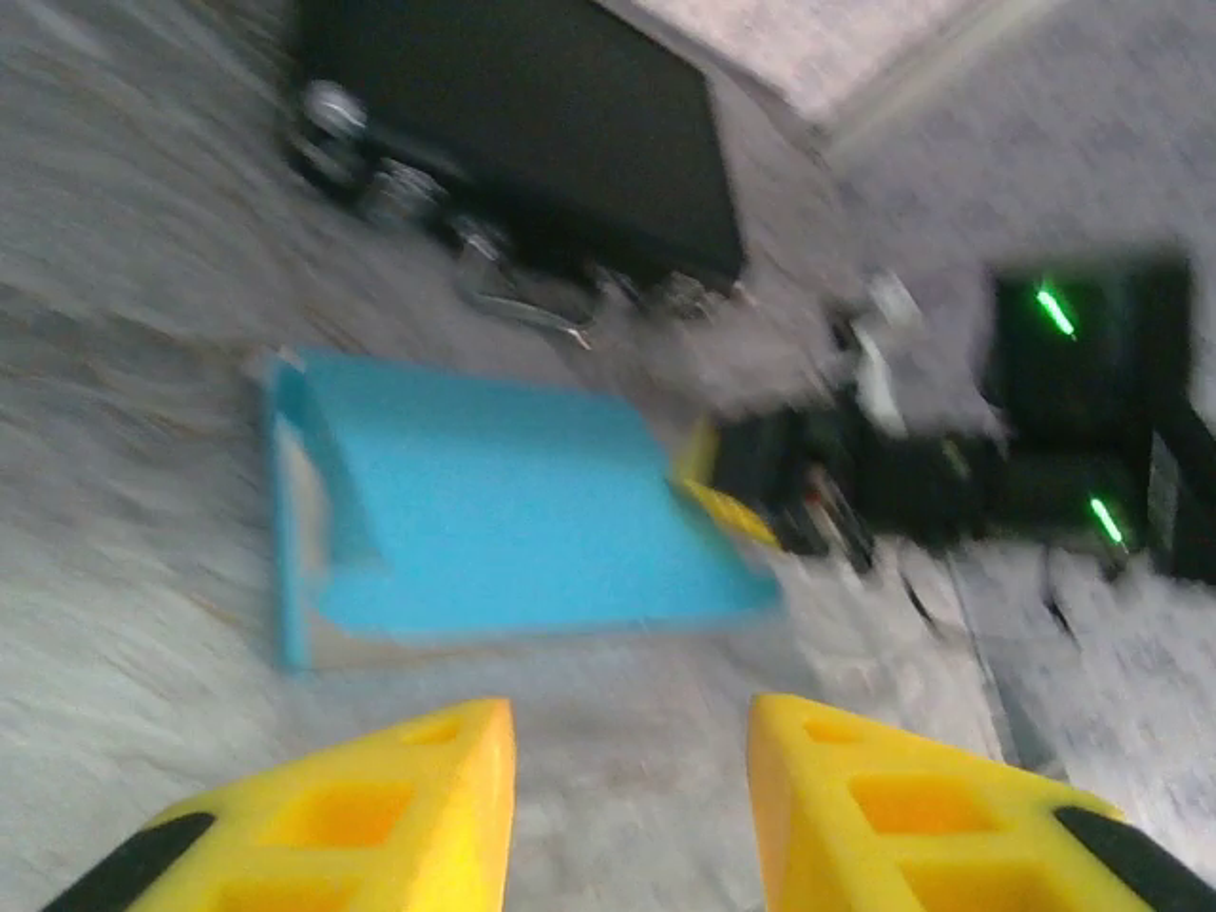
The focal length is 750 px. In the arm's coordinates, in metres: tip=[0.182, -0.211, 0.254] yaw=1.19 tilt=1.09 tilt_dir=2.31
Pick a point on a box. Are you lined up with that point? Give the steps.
Box: at (513, 504)
Going straight down, the gripper lands at: (189, 798)
Gap right in the picture ≈ 0.081 m
Gap up in the picture ≈ 0.111 m
Picture right, in the arm's axes = (cos(yaw), sin(yaw)) = (cos(1.19), sin(1.19)) = (0.372, 0.928)
Picture up, in the arm's axes = (-sin(yaw), cos(yaw)) = (-0.928, 0.372)
Move = gap right · picture right + gap up · picture up = 0.081 · (0.372, 0.928) + 0.111 · (-0.928, 0.372) = (-0.073, 0.116) m
Goal = tip + move = (0.182, -0.211) + (-0.073, 0.116) = (0.109, -0.095) m
Distance to move = √((-0.073)² + 0.116²) = 0.137 m
Lined up (within 0.02 m)? 0.137 ≥ 0.02, so no
